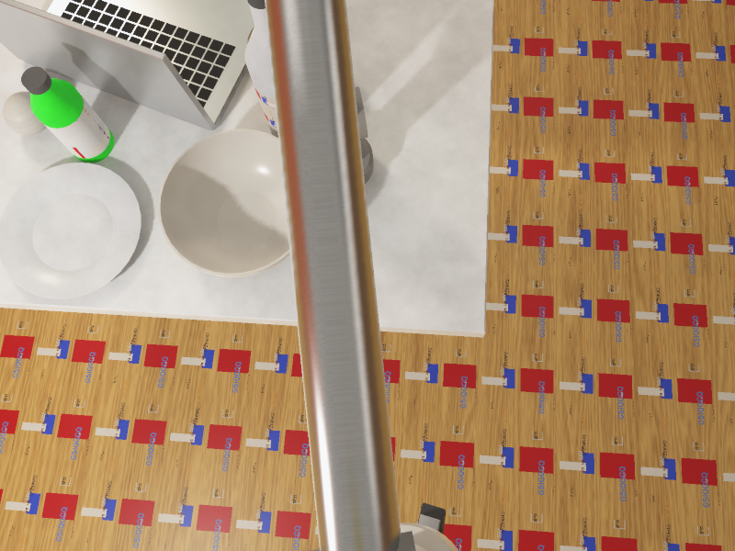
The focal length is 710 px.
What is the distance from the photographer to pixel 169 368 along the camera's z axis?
1.591 m

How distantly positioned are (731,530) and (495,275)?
0.707 m

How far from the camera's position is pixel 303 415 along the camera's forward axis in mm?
1548

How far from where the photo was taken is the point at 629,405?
1.523m

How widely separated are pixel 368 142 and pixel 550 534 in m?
0.954

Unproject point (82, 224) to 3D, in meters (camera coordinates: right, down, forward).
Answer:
(-0.382, -0.068, 0.952)

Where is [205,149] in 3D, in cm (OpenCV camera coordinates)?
(-21.0, -16.4, 92.1)

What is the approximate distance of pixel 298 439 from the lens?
1.534m

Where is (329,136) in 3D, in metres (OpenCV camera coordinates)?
(-0.020, -0.074, 0.379)

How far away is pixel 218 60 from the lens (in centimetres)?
100.4

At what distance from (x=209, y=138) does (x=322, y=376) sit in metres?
0.604

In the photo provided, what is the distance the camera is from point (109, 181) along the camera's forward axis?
0.959 m

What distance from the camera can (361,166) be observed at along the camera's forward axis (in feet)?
1.300

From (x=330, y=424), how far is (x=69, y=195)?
0.728 m

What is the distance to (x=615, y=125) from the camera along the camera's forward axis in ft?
5.612

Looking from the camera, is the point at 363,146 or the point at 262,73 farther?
the point at 363,146

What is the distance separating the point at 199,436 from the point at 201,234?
750mm

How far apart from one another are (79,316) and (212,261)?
86.9cm

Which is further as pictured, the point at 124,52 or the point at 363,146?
the point at 363,146

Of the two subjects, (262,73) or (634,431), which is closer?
(262,73)

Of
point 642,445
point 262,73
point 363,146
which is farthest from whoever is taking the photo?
point 642,445

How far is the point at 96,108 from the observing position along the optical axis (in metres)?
1.006

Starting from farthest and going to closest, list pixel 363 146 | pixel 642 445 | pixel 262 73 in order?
pixel 642 445 > pixel 363 146 > pixel 262 73
